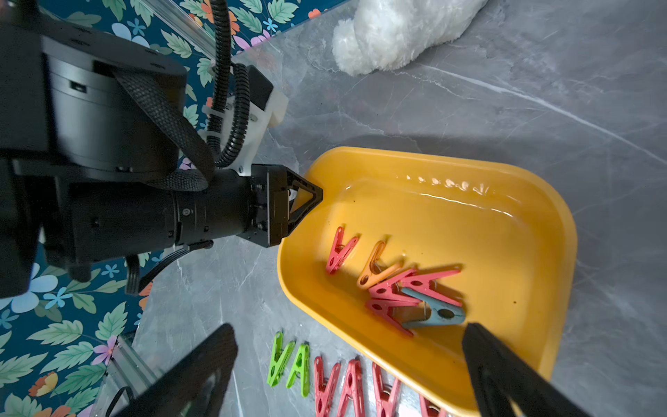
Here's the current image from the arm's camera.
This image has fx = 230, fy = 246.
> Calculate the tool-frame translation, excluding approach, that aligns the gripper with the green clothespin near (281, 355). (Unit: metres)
0.078 metres to the left; 0.204 metres down
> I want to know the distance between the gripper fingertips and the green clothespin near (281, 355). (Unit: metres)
0.250 metres
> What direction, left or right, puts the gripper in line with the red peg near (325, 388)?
left
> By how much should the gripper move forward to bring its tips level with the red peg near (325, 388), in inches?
3.3 inches
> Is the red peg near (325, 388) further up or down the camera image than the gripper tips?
down
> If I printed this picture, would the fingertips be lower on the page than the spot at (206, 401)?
no
